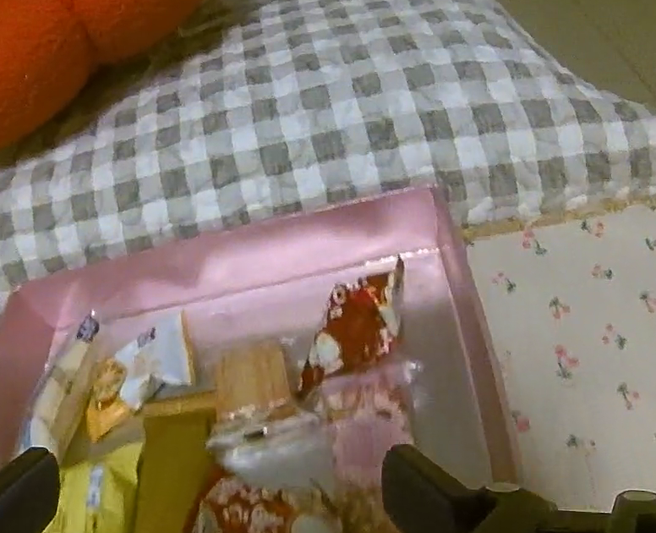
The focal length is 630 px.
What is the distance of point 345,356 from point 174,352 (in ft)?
0.313

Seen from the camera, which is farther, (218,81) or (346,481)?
(218,81)

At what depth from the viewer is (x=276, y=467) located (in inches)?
9.80

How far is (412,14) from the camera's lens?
15.92 inches

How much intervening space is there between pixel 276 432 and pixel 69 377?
0.386 ft

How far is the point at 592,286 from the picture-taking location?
12.09 inches

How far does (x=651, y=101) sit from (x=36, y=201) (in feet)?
3.229

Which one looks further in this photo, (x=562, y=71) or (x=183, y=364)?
(x=562, y=71)

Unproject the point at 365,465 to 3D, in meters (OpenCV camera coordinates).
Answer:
(0.016, 0.076, 0.234)

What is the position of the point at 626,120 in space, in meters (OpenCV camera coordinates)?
(0.181, -0.087, 0.342)

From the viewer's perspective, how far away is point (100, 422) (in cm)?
30.4

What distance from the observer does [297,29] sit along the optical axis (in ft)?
1.384

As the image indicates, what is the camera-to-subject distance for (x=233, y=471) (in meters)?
0.257

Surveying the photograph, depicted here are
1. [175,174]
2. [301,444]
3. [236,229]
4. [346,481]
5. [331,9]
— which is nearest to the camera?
[346,481]

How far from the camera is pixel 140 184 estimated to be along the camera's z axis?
364mm

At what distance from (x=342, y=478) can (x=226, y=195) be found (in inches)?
7.31

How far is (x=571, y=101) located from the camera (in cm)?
34.4
